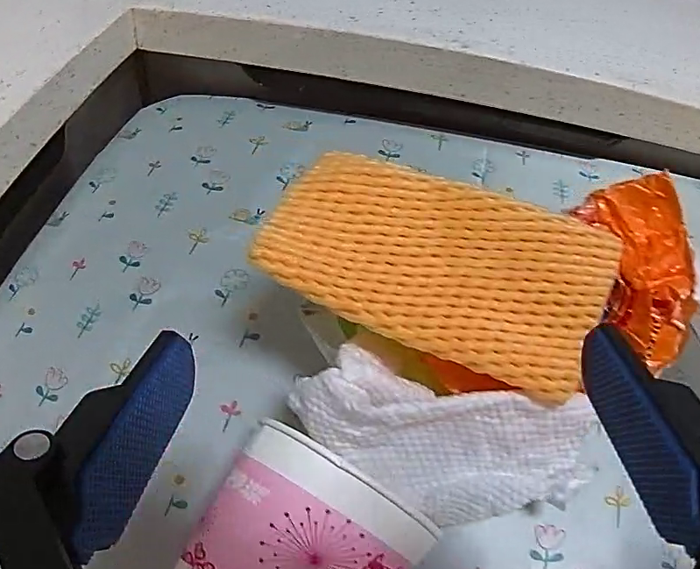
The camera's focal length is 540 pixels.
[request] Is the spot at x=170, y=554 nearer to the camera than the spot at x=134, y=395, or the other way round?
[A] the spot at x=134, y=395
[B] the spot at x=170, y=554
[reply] [A] the spot at x=134, y=395
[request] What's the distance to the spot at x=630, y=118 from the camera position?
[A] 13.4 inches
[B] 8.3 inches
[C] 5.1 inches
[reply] [A] 13.4 inches
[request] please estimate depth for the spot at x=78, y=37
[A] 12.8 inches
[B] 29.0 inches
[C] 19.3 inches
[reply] [A] 12.8 inches
